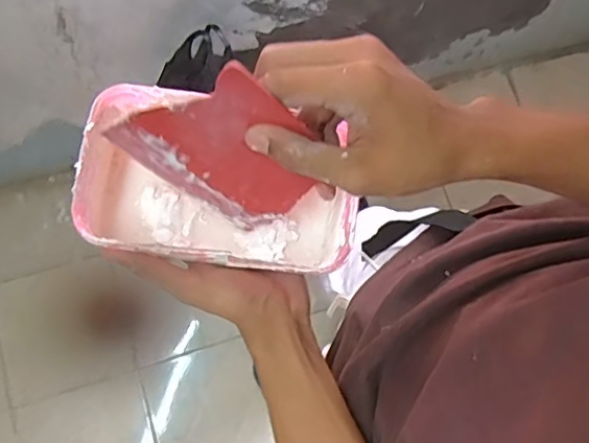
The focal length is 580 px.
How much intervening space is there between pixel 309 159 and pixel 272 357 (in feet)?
0.542

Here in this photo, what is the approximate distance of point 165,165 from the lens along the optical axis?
0.367 m

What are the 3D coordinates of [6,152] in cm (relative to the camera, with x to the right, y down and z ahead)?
(-66.1, -15.9, 134.2)

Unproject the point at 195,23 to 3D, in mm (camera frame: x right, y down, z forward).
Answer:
(-174, -349, 1029)

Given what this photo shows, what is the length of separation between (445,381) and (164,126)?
21.8 centimetres

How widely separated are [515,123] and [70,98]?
102.6cm

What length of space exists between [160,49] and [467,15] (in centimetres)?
73.0

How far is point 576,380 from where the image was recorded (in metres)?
0.271

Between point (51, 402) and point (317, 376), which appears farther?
point (51, 402)

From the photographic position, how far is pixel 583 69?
172.5 centimetres

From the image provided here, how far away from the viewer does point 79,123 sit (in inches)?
50.30

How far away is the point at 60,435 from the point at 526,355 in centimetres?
138.6

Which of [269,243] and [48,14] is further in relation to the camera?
[48,14]

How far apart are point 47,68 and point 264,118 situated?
2.868 ft

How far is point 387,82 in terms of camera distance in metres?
0.301

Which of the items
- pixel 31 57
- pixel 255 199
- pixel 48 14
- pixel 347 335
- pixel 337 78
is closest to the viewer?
pixel 337 78

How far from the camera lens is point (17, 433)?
1.420 meters

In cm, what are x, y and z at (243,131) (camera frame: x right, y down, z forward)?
(-2.9, -5.2, 33.3)

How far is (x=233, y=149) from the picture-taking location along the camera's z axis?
34.6cm

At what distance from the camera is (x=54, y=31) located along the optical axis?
96.2cm

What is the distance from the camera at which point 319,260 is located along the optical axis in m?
0.451

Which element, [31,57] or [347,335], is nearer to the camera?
[347,335]

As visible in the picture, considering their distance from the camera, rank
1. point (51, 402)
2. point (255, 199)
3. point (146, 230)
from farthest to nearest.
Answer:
1. point (51, 402)
2. point (146, 230)
3. point (255, 199)
